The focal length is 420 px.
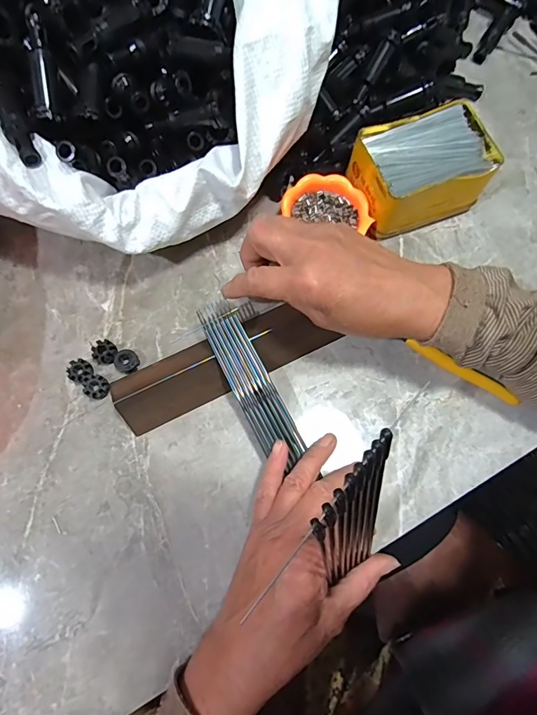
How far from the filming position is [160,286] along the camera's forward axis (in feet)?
1.237

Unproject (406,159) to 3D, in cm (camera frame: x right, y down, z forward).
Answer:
(11.9, -16.9, 36.6)

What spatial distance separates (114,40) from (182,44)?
47mm

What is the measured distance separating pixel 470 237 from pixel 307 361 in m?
0.205

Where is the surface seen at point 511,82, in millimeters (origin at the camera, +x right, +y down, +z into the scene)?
(268, -303, 473)

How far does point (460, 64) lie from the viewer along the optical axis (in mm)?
486

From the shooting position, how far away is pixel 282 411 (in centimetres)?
33.0

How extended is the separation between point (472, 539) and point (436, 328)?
0.327 m

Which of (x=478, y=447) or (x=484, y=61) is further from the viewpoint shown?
(x=484, y=61)

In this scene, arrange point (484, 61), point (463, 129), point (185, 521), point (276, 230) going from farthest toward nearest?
1. point (484, 61)
2. point (463, 129)
3. point (185, 521)
4. point (276, 230)

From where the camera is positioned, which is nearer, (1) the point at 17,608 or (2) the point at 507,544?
(1) the point at 17,608

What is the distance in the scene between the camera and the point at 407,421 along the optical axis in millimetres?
351

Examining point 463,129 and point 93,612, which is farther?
point 463,129

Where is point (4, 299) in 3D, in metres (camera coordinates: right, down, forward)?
(-0.229, -0.050, 0.370)

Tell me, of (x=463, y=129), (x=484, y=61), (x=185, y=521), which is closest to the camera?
(x=185, y=521)

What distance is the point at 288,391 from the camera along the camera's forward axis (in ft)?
1.161

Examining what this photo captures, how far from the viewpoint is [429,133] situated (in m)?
0.369

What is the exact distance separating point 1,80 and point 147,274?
0.533 feet

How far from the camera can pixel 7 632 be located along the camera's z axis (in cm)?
29.5

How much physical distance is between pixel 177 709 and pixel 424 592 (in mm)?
306

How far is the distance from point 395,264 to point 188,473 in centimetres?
22.1

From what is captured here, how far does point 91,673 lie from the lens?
291 mm

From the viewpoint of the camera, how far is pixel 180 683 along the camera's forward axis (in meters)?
0.266
